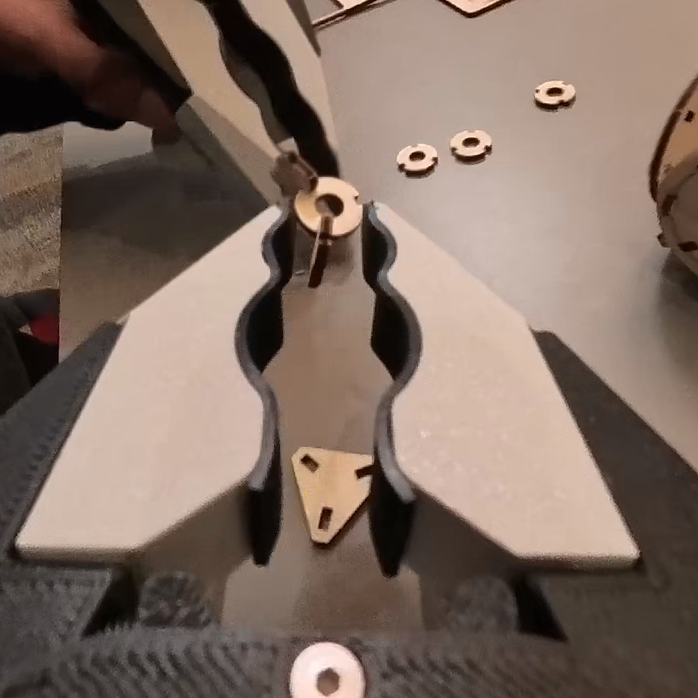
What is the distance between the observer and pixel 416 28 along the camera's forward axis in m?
0.321

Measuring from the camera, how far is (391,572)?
16.6 centimetres

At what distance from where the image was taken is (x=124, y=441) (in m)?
0.077

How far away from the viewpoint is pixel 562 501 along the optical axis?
7.3 centimetres

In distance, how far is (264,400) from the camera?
8.3cm

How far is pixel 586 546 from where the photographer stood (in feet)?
0.226

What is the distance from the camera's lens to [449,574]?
0.249 ft

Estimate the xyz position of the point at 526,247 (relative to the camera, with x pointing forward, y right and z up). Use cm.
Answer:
(22.3, 6.5, 3.9)

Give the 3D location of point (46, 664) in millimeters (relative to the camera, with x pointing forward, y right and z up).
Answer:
(55, -25, -26)

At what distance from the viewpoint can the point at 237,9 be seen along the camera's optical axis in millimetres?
215

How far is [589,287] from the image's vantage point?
0.686 ft
